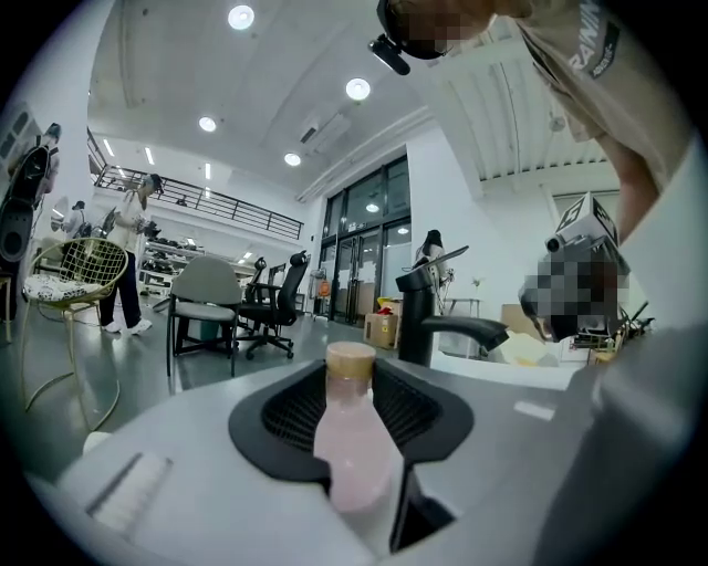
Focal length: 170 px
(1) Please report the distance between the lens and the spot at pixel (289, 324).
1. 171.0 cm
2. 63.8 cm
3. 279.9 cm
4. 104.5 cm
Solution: 1. 171.0 cm
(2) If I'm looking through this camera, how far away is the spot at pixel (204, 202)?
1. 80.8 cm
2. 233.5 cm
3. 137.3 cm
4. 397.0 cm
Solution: 4. 397.0 cm
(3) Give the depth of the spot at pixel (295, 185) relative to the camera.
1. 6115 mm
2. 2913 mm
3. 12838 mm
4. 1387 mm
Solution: 1. 6115 mm
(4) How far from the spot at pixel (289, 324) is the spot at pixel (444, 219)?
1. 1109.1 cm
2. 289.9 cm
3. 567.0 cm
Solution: 2. 289.9 cm
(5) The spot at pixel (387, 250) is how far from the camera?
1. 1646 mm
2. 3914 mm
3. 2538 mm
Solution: 2. 3914 mm
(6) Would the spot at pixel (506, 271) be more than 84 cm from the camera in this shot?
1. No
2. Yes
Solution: 2. Yes
